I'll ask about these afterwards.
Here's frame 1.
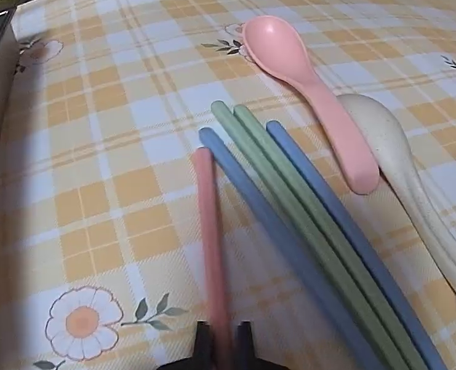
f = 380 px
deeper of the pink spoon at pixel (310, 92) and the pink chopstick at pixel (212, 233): the pink spoon
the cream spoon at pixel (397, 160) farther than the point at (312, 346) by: 4.6 cm
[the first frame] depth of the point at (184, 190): 17.0 cm
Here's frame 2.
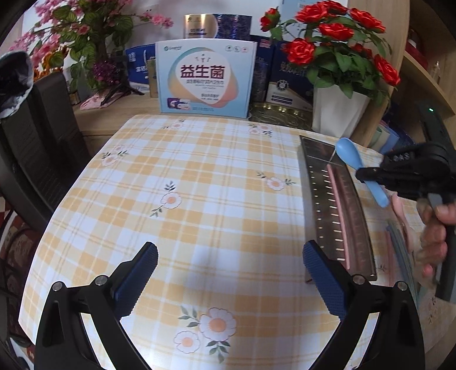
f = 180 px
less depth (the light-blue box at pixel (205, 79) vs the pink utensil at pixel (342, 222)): the pink utensil
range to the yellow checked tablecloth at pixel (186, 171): 29.9 cm
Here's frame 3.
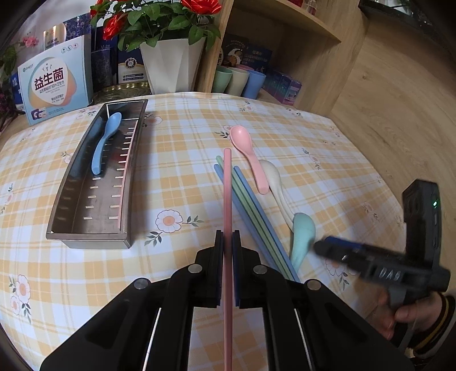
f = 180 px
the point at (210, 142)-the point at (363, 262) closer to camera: the point at (363, 262)
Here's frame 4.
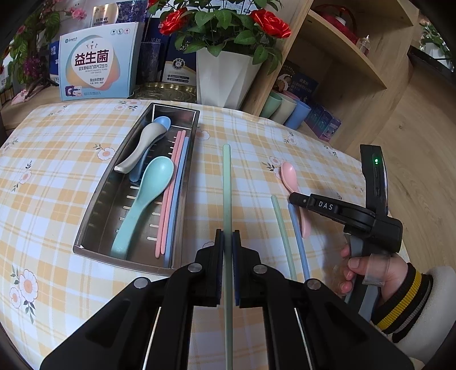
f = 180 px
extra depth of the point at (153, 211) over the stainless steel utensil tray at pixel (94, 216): 6.2 cm
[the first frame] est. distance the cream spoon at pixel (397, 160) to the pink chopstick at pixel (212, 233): 9.5 cm
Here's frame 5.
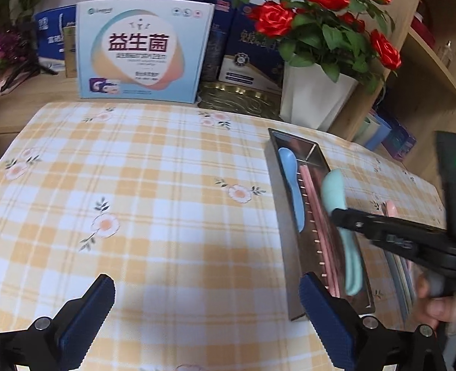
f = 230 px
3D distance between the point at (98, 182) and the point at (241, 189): 18.5 cm
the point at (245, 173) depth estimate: 33.3 cm
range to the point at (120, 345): 14.2 cm
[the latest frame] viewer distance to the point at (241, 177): 32.4 cm
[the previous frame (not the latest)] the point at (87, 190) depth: 17.5 cm
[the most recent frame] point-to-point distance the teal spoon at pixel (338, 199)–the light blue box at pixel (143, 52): 43.7 cm
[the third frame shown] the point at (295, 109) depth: 55.1 cm
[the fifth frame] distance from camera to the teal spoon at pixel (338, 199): 24.4 cm
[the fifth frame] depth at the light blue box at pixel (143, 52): 39.4 cm
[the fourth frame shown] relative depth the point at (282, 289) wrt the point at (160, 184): -14.4 cm
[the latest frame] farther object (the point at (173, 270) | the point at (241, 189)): the point at (241, 189)
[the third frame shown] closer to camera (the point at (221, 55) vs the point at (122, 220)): the point at (122, 220)
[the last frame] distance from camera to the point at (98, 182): 25.3 cm
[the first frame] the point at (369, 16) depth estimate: 31.6 cm
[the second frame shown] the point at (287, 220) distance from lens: 24.8 cm
